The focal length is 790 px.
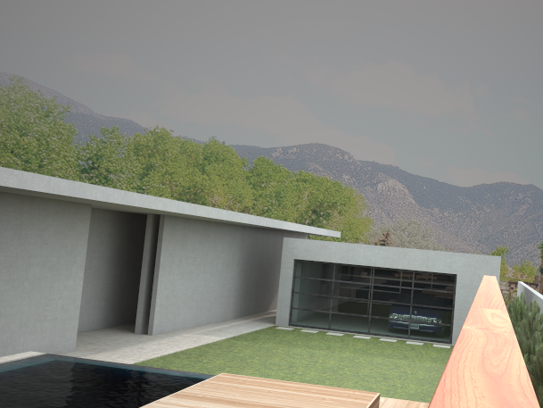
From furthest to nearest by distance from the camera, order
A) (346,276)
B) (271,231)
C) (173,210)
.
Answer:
(271,231)
(346,276)
(173,210)

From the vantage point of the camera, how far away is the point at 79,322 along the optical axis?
19315mm

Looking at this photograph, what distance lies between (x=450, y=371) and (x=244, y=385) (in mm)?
8166

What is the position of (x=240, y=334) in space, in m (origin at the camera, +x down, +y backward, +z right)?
(3.54, -21.68, -0.83)

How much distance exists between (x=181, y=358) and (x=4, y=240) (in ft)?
15.4

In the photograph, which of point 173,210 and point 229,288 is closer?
point 173,210

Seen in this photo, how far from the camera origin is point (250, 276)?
27.2 m

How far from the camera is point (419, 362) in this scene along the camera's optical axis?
1911 cm

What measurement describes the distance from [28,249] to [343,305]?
12.5 metres

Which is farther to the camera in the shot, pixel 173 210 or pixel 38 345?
pixel 173 210

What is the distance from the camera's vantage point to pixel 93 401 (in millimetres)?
8991

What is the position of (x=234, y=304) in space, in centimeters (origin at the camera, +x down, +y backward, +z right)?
(327, -2588, -117)

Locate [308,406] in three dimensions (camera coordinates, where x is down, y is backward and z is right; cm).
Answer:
(213, -836, 40)

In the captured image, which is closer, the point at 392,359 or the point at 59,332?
the point at 59,332

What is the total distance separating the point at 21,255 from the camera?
14.2m

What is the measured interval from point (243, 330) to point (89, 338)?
18.1ft

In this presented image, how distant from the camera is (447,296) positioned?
2386 centimetres

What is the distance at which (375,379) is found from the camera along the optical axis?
15.8m

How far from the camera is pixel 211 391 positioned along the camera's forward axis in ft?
28.8

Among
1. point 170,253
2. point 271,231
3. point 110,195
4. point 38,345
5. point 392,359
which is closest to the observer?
point 110,195

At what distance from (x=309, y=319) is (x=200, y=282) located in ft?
13.8

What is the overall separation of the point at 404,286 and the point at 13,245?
1353 cm

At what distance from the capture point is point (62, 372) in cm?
1056
